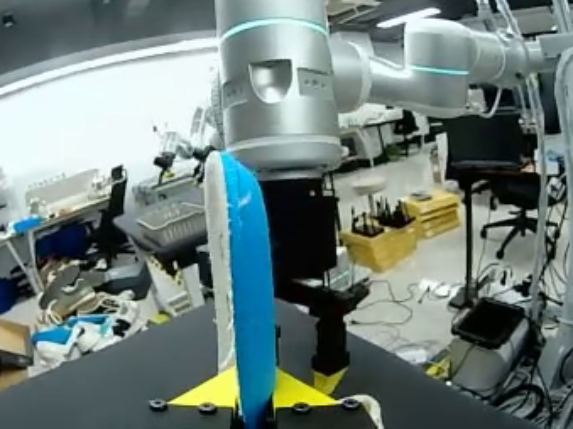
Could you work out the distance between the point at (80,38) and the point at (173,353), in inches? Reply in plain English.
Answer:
The point at (80,38) and the point at (173,353) sit about 178.3 inches from each other.
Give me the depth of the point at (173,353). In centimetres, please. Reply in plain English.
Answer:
The point at (173,353) appears at a camera distance of 59.6 centimetres.
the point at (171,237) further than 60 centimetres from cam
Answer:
yes
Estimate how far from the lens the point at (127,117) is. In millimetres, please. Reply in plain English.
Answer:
The point at (127,117) is at a depth of 4328 millimetres.
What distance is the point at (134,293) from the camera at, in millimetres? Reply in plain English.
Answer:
From where the picture was taken, the point at (134,293) is about 1446 millimetres away.
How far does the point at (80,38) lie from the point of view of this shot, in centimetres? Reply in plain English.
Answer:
The point at (80,38) appears at a camera distance of 354.9 centimetres.
